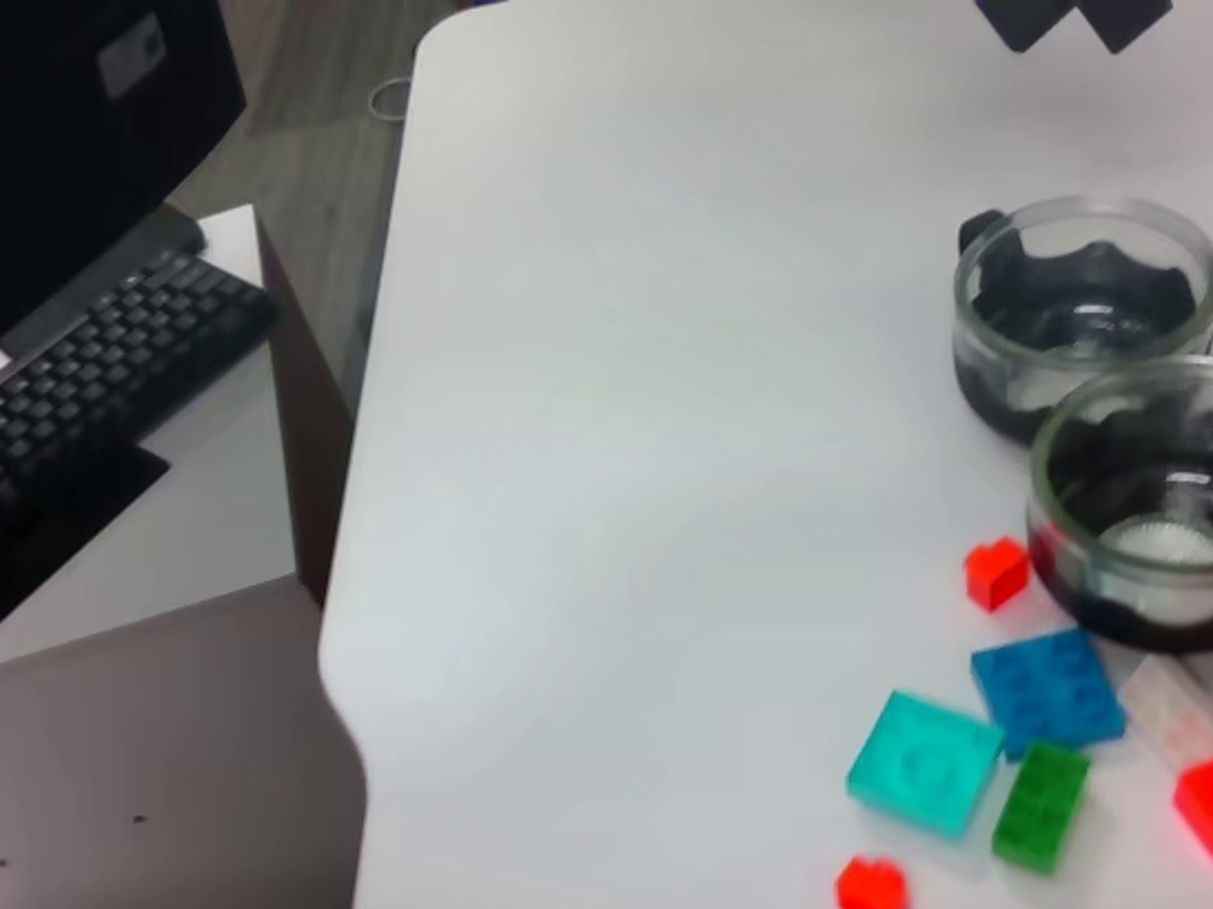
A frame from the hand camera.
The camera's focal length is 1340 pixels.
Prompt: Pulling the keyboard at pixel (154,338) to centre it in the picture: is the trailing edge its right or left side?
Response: Left.

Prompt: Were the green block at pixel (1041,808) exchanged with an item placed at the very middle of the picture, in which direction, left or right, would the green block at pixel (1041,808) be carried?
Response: Left.

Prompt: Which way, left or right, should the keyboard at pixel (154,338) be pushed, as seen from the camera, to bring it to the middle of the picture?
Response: Right.

